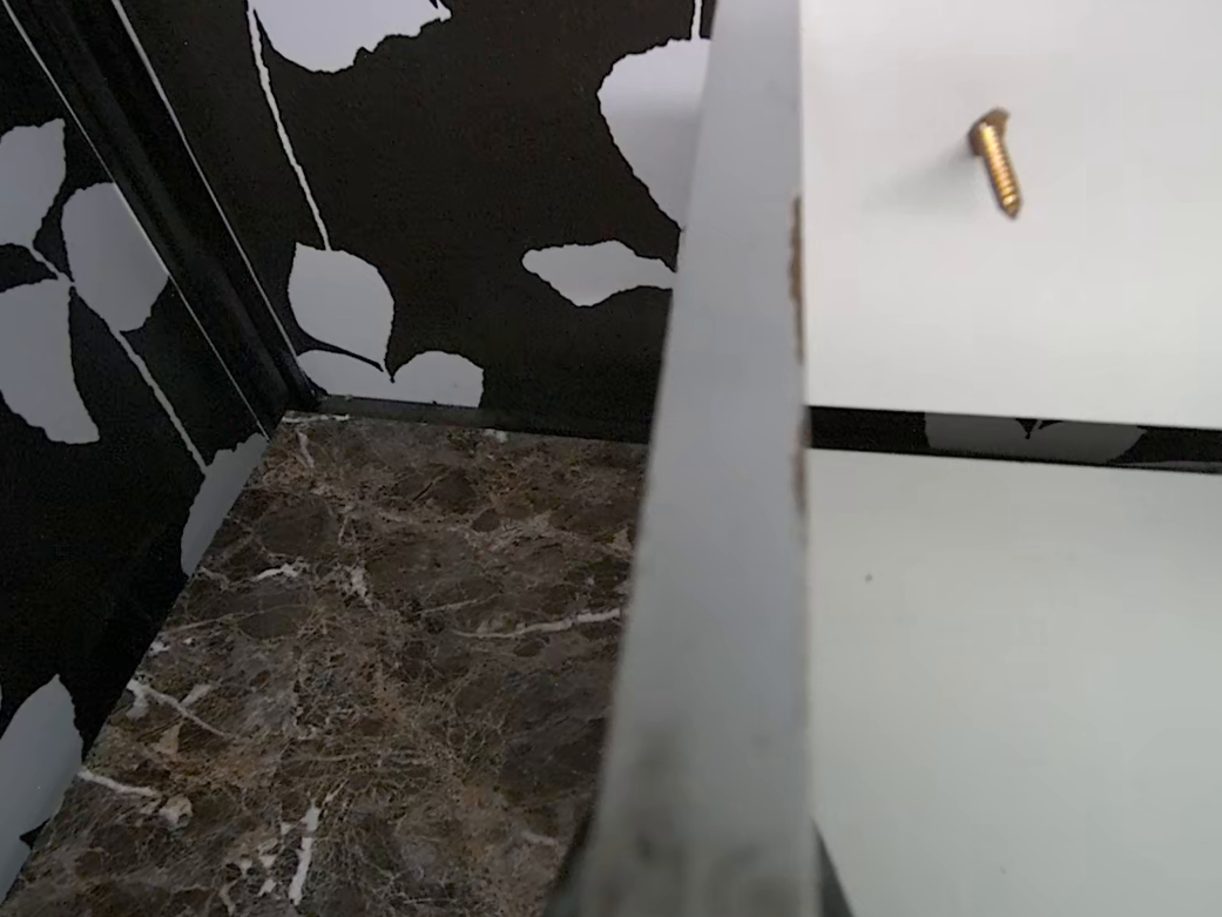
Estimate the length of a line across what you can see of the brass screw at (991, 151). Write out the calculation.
True size: about 1.4 cm
Opposite edges: (986, 113), (1000, 207)
Size in pixels = sqrt((1000 - 986)^2 + (207 - 113)^2) = 95 px
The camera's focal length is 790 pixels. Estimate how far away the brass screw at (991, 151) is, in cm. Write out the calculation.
Distance from the camera = focal length * true size / size in pixels = 790 * 1.4 / 95 = 11.6 cm
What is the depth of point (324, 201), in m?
0.460
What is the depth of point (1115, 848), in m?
0.139
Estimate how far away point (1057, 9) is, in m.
0.108
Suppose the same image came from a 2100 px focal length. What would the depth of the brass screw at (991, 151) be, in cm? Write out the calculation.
Distance from the camera = focal length * true size / size in pixels = 2100 * 1.4 / 95 = 30.9 cm
